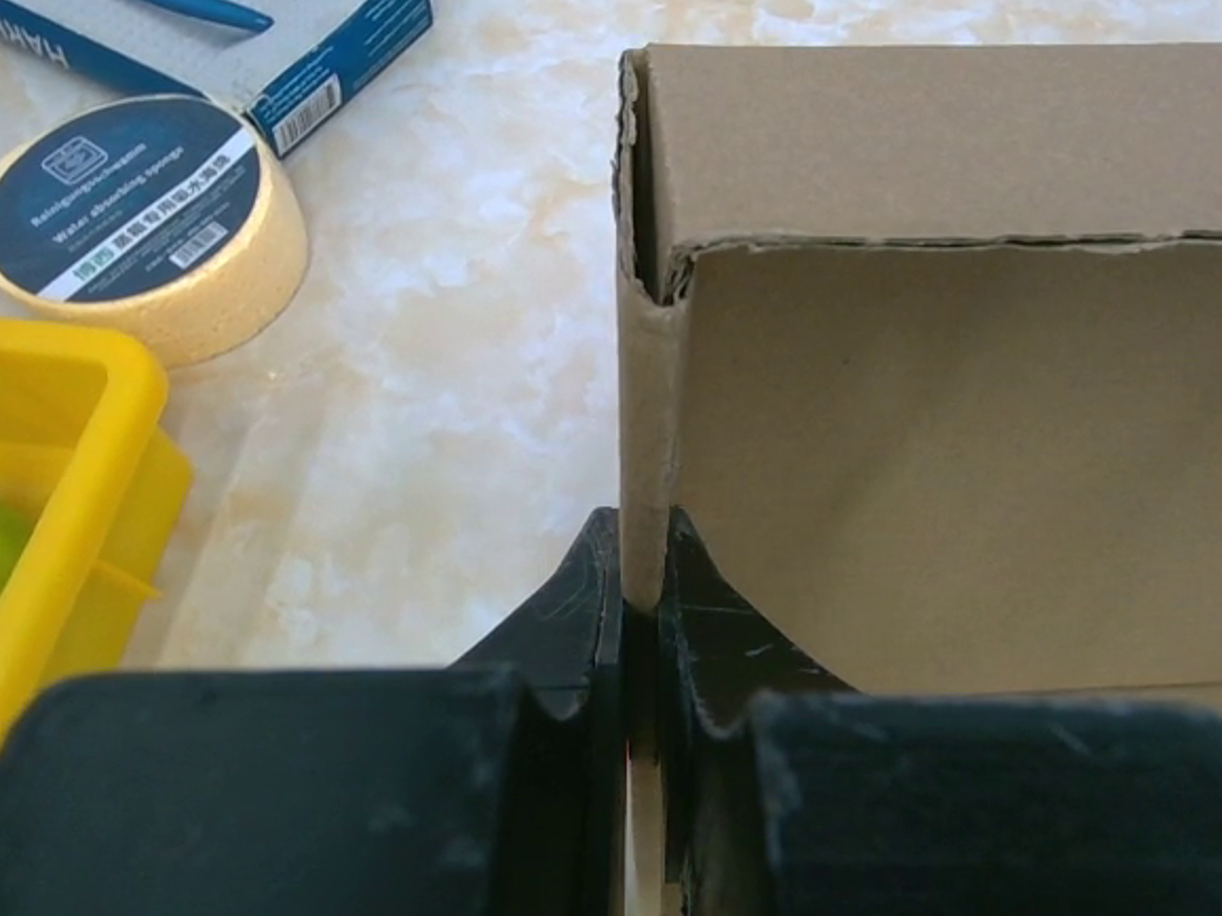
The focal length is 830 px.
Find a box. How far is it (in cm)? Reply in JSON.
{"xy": [345, 1], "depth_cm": 34.3}
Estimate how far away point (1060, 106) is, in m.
0.110
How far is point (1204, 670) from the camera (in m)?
0.224
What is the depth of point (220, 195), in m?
0.287
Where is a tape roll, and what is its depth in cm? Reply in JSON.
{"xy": [148, 220], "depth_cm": 28.2}
